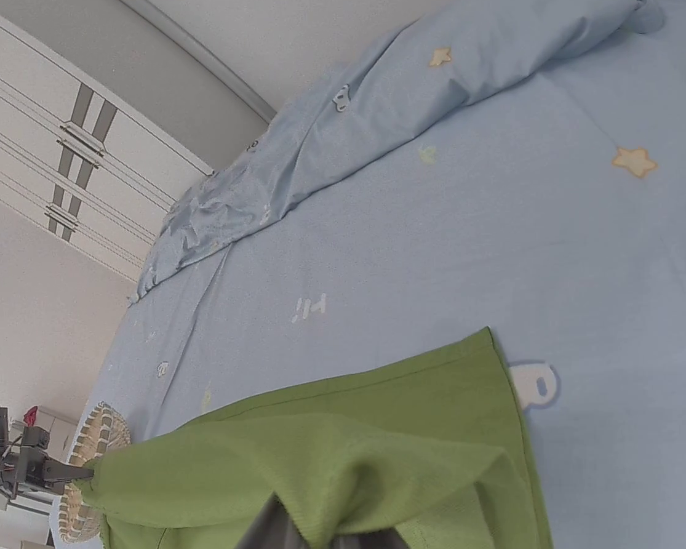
The surface at (331,212) is at a depth of 444 millimeters.
The range from the camera to the surface at (537,67) is 316 millimeters.
Straight-line distance, the surface at (75,256) to the surface at (331,212): 2590 millimeters.
The actual distance between the surface at (29,313) and the surface at (515,456) is close to 3051 millimeters.
Depth comparison of the surface at (29,313) and the surface at (515,456): the farther is the surface at (29,313).
Seen from the camera, the surface at (231,267) lies at a depth of 583 millimeters.
The distance from the camera to the surface at (75,256) is 2009 millimeters.
